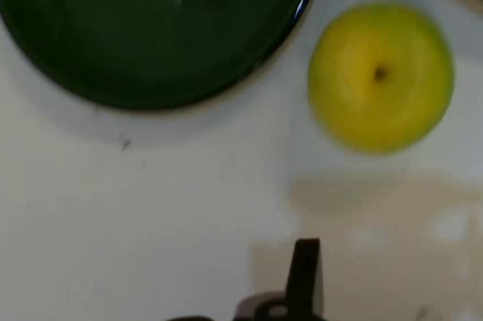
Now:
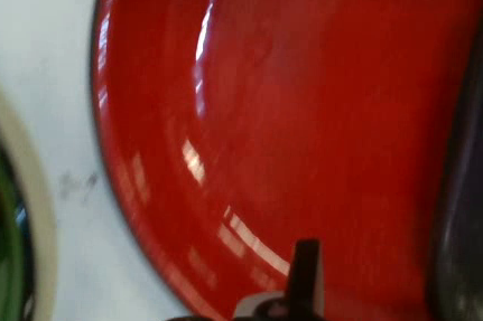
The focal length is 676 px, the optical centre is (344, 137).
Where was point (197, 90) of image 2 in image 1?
out of view
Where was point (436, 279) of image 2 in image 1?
out of view
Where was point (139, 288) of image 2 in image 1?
out of view
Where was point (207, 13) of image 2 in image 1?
out of view
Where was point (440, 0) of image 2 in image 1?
out of view
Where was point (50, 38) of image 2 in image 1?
out of view
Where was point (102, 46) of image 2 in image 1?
out of view
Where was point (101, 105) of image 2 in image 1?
out of view
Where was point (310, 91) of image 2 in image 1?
out of view
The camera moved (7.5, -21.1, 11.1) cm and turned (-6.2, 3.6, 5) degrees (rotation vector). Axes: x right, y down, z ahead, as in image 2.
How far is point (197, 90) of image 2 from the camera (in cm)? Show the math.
Match in image 1: out of view, so can't triangulate
Estimated depth ≈ 28.0 cm
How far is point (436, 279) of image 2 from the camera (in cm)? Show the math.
Match in image 1: out of view, so can't triangulate
Estimated depth ≈ 25.5 cm
